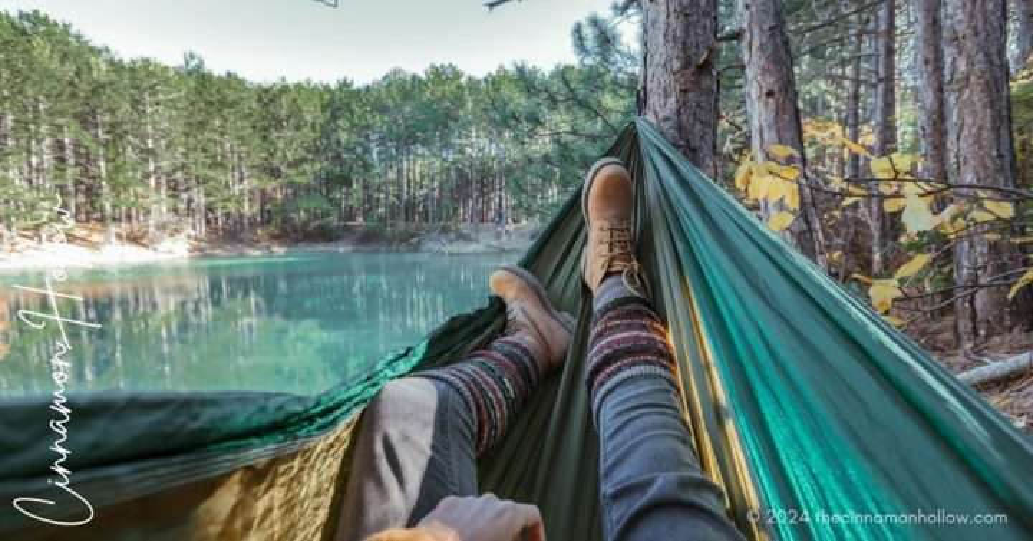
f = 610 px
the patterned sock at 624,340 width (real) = 11.4 cm
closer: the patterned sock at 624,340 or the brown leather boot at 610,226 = The patterned sock
